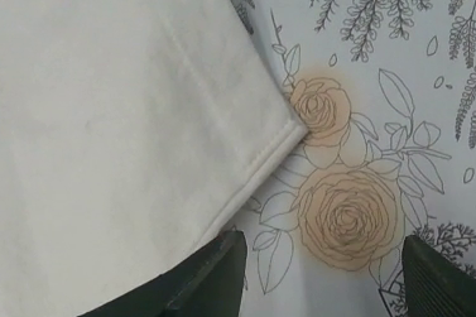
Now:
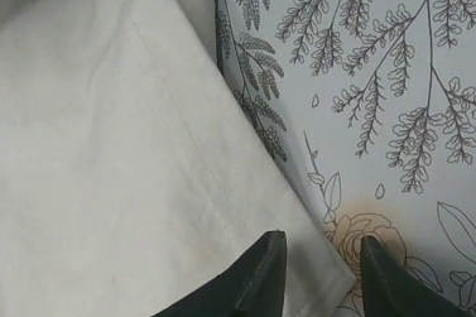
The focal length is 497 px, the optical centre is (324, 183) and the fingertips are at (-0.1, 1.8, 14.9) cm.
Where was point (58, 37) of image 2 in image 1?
out of view
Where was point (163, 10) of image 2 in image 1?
out of view
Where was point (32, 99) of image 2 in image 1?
out of view
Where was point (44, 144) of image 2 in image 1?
[8, 5]
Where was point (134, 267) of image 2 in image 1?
[110, 112]
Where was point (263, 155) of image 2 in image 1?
[237, 24]
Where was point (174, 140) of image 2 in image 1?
[157, 1]
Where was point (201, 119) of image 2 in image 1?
out of view
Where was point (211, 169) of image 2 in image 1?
[189, 29]
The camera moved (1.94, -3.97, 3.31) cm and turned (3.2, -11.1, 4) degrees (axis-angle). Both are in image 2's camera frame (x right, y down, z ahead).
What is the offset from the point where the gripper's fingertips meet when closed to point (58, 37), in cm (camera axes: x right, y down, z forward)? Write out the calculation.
In image 1: out of view, so can't triangulate
Depth: about 21.0 cm
Right of the camera: about -11.4 cm
Down from the camera: about -6.3 cm
From the fingertips = (right, down, depth) - fingertips = (-11.4, -6.3, 21.0) - (-0.1, 1.8, 14.9) = (-11.3, -8.1, 6.1) cm
Would closing now pinch that exact spot? no
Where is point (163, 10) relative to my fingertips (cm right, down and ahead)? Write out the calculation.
In image 1: out of view, so can't triangulate
Depth: about 16.9 cm
Right of the camera = (x - centre x) * depth / focal length = (163 - 324) * 16.9 / 497 = -5.5 cm
Down from the camera = (y - centre y) * depth / focal length = (10 - 183) * 16.9 / 497 = -5.9 cm
From the fingertips = (right, down, depth) - fingertips = (-5.5, -5.9, 16.9) - (-0.1, 1.8, 14.9) = (-5.4, -7.7, 2.0) cm
Would closing now pinch that exact spot? no
